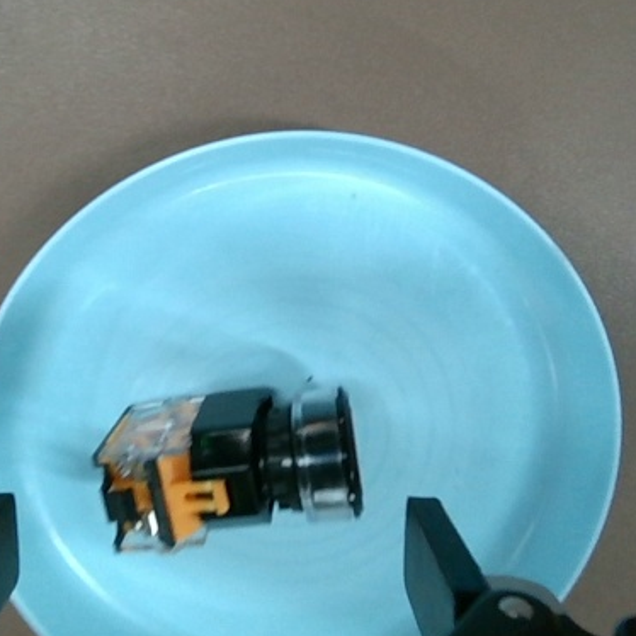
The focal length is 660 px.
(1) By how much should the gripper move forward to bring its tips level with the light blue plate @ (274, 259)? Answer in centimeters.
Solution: About 3.3 centimeters, forward only.
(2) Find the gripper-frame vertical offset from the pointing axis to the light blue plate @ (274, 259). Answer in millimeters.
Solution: The gripper's vertical error to the light blue plate @ (274, 259), expressed in its own frame, is 67 millimeters up.
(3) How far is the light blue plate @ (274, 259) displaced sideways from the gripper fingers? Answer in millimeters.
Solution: Roughly 17 millimeters to the right for the light blue plate @ (274, 259).
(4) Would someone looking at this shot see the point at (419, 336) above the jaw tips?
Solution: Yes.
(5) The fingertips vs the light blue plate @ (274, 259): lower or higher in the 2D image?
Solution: In the 2D image, the fingertips appear lower than the light blue plate @ (274, 259).
